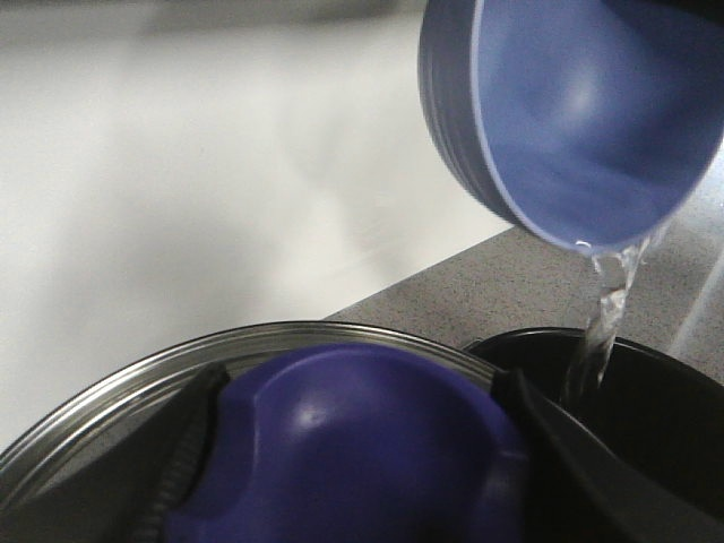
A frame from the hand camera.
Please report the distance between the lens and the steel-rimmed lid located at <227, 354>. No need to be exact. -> 17 cm from the camera.
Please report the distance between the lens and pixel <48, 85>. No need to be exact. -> 27 cm from the camera.
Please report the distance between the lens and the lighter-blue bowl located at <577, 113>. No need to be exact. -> 25 cm from the camera.
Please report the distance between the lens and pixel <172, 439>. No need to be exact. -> 9 cm from the camera.
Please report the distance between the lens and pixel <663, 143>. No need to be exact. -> 24 cm from the camera.
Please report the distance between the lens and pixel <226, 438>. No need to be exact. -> 10 cm from the camera.
